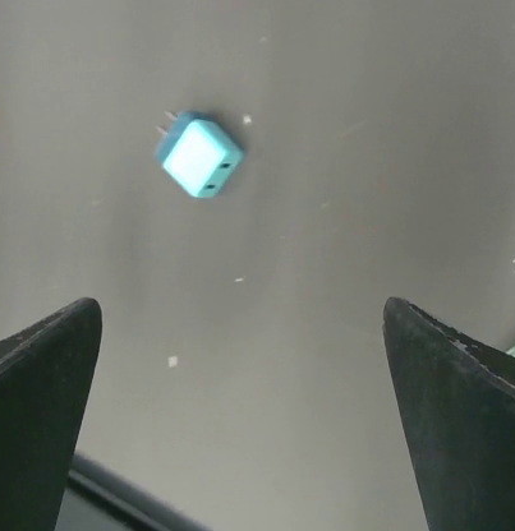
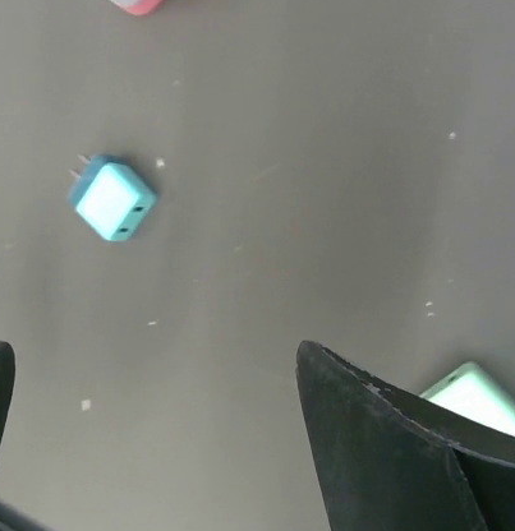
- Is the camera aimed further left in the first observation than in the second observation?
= yes
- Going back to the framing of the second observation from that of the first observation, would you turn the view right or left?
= right
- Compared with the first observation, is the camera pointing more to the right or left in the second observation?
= right
